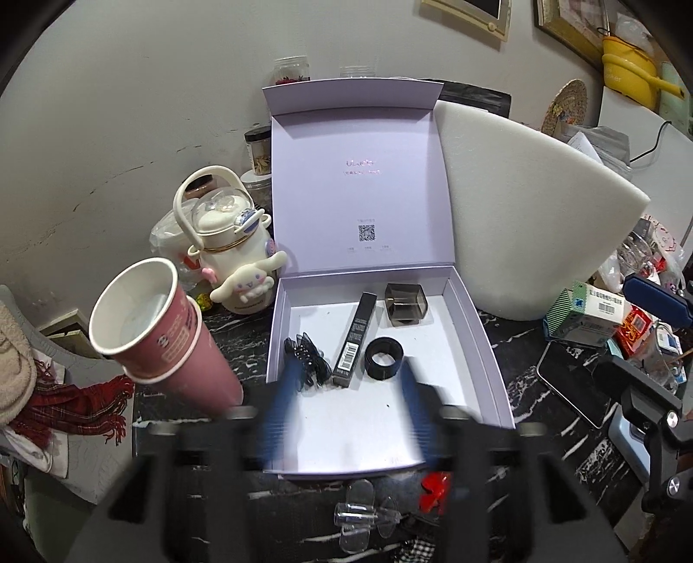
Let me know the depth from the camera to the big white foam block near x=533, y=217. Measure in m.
0.228 m
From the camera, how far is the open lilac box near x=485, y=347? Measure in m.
0.245 m
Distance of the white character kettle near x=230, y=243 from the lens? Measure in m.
0.264 m
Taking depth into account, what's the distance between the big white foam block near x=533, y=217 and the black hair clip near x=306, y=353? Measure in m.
0.292 m
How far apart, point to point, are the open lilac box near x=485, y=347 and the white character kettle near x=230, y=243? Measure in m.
0.292 m
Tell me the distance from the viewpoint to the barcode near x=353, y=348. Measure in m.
0.279 m
